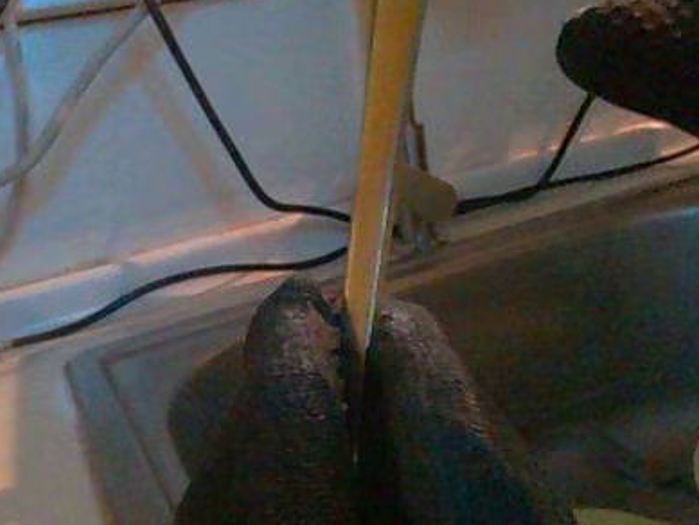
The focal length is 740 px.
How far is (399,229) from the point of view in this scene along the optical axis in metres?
0.531

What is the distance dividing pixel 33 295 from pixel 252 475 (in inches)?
17.48

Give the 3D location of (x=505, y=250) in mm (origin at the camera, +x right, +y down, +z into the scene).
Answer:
(108, -7, 519)

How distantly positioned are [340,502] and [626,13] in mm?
107

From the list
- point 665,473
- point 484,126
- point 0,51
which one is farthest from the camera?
point 484,126

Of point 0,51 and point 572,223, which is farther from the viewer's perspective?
point 572,223

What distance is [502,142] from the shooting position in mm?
624

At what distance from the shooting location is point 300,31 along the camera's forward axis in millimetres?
510

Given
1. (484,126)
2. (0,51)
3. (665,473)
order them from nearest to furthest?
(0,51) < (665,473) < (484,126)

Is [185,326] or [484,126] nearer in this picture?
[185,326]

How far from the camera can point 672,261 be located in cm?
54.5

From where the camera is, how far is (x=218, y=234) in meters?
0.518

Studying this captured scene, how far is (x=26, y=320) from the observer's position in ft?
1.490

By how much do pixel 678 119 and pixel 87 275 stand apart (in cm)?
41.6

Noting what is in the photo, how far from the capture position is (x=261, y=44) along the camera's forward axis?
49.8 centimetres

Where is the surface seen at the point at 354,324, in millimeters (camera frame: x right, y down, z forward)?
(0, 8, 87)

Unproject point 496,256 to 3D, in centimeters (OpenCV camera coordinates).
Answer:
(10.1, -0.4, 51.3)

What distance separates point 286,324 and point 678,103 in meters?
0.089

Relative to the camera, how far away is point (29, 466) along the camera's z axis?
11.94 inches

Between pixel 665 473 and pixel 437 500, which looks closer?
pixel 437 500

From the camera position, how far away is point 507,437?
0.068 meters

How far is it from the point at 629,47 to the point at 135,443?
0.257 metres

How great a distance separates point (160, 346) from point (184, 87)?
0.180m
